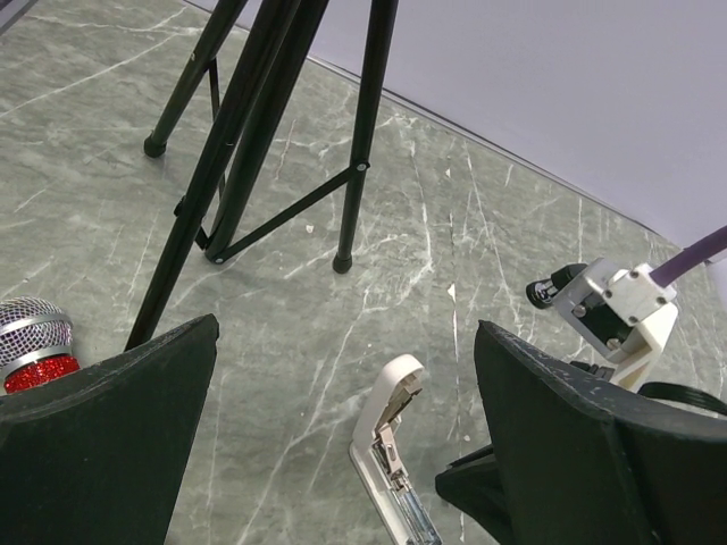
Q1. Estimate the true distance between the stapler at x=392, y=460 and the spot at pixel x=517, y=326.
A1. Looks like 26.0 cm.

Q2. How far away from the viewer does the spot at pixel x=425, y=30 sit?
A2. 60.0 cm from the camera.

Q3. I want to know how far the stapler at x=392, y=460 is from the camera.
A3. That's 34.5 cm.

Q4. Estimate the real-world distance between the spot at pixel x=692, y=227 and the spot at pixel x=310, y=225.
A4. That's roughly 76.9 cm.

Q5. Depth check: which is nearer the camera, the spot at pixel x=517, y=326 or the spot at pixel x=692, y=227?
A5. The closer one is the spot at pixel x=517, y=326.

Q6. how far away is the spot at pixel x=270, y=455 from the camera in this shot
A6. Looks like 33.7 cm.

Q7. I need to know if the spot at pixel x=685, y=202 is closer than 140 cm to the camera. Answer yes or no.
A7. Yes.

